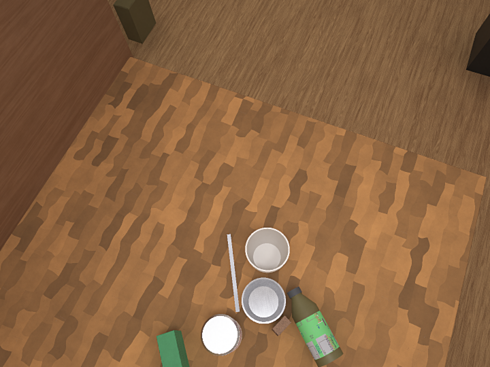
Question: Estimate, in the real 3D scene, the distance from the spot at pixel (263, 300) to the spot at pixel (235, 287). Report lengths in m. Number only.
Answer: 0.070

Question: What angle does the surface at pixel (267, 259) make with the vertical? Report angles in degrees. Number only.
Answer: 90

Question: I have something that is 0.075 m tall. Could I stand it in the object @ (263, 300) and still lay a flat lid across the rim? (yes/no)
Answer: No.

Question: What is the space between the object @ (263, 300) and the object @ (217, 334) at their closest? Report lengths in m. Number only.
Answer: 0.025

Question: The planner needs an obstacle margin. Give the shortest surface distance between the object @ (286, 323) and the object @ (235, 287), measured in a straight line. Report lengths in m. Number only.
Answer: 0.078

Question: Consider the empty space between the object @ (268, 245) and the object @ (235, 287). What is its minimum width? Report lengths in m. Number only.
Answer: 0.042

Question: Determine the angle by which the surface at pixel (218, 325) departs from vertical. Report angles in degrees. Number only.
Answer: 90

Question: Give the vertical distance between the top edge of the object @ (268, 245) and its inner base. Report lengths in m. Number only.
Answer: 0.082

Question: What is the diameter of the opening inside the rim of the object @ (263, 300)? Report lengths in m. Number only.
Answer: 0.087

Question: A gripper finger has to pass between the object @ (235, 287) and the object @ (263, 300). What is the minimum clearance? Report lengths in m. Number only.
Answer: 0.019

